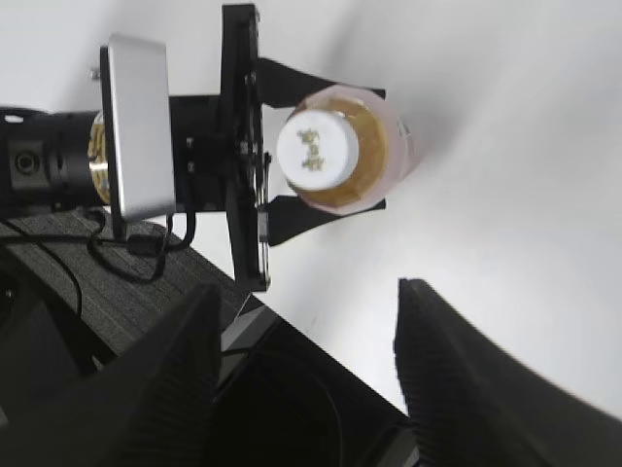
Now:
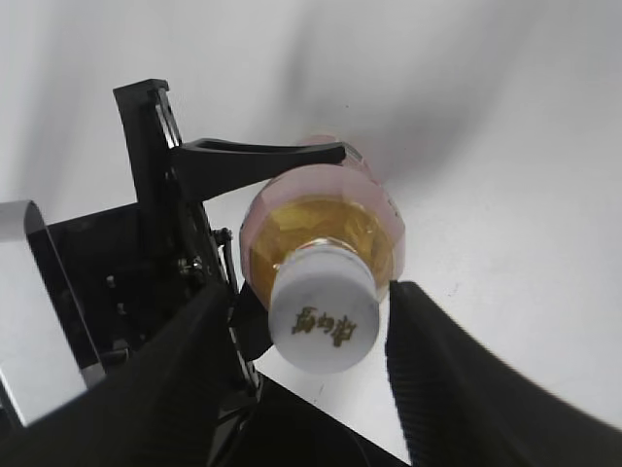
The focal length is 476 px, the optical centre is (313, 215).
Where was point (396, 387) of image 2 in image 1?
on the gripper
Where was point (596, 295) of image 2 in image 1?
[568, 259]
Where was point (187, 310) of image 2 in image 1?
on the gripper
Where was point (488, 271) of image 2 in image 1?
[479, 232]
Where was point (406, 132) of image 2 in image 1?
[425, 108]
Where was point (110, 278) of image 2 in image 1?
[189, 140]
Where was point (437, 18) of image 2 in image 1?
[464, 18]
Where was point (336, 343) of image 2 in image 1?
moved
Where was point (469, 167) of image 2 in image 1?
[475, 142]
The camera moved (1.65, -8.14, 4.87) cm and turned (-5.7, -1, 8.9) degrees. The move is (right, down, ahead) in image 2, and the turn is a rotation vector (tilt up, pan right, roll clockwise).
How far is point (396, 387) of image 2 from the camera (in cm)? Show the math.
In image 1: it moves with the camera, so can't triangulate
Depth by eye ≈ 11.1 cm
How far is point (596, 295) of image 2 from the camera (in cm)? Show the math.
In image 1: (568, 259)
Lens distortion: small
With the camera's turn undone = (568, 259) rotated by (5.7, 1, -8.9) degrees = (579, 171)
Parallax in y = 171 − 295 = -124 px
Pixels from centre = 171 − 215 = -44 px
Depth = (focal length × move down − pixels from centre × move ahead) / parallax = (476 × (-8.14) − (-44) × 4.87) / (-124) = (-3874.64 − (-214.28)) / (-124) = -3660.36 / (-124) = 29.5 cm
